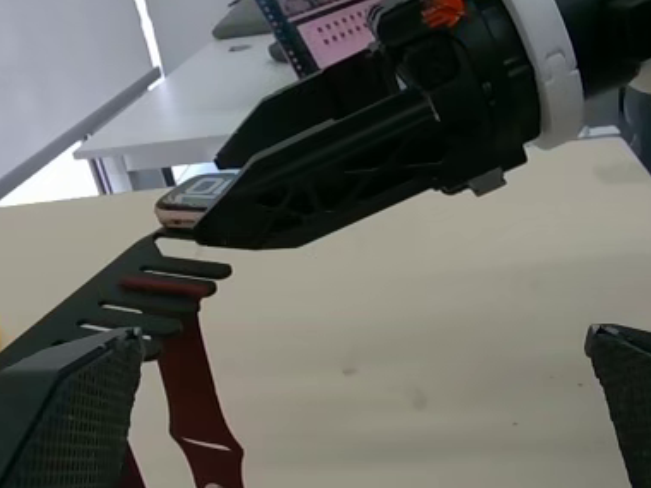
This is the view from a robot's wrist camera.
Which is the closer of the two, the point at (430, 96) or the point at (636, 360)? point at (636, 360)
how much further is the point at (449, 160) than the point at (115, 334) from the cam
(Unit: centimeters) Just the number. 10.1
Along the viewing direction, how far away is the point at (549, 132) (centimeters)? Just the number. 20.3
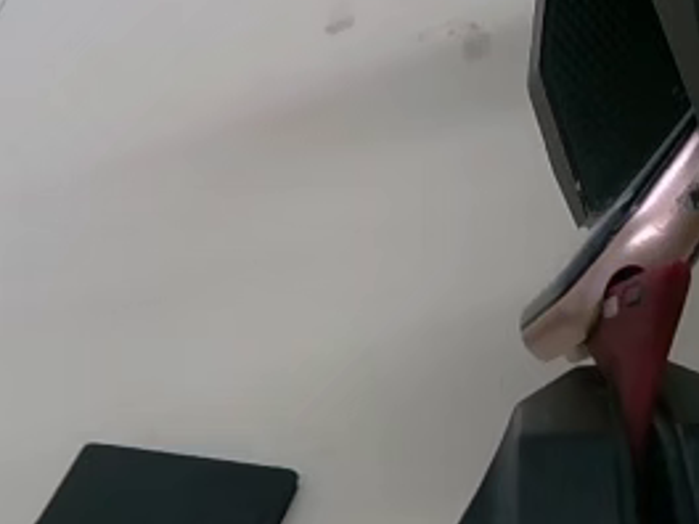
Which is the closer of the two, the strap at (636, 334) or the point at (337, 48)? strap at (636, 334)
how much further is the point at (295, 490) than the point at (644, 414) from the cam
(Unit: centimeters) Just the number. 12.9
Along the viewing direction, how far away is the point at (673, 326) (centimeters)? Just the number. 8.7
